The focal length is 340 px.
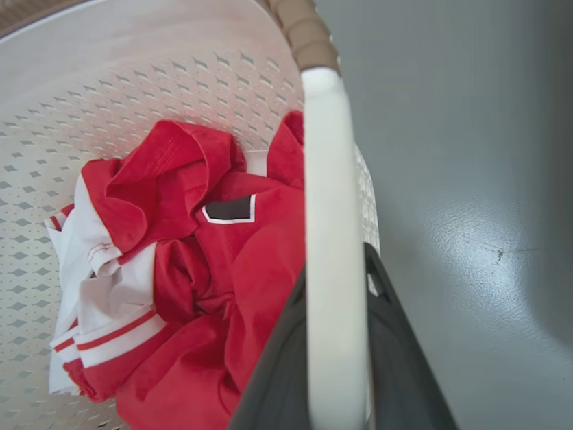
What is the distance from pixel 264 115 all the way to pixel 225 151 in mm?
36

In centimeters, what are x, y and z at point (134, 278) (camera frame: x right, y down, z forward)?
(-9.2, 3.9, 21.5)

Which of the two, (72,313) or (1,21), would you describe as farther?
(72,313)

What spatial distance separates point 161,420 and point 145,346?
0.131 feet

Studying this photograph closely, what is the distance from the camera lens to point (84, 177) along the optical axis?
0.235 metres

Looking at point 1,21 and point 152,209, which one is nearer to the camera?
point 1,21

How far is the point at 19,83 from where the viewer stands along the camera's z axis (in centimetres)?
19.1

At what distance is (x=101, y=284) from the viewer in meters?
0.210

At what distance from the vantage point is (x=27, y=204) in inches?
9.98

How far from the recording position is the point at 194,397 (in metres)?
0.158

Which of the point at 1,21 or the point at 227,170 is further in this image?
the point at 227,170

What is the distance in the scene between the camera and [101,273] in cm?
21.7

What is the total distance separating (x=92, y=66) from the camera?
18.5cm

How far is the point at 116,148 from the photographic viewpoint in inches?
9.75

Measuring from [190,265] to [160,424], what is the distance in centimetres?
8.6

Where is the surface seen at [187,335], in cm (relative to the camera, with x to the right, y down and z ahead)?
(-5.4, 6.7, 18.9)

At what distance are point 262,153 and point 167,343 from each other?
0.410 feet

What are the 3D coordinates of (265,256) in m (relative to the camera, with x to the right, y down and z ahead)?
(-0.010, 0.020, 0.164)

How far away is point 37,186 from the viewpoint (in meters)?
0.252

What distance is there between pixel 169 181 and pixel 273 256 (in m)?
0.105

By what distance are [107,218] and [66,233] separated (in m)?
0.043
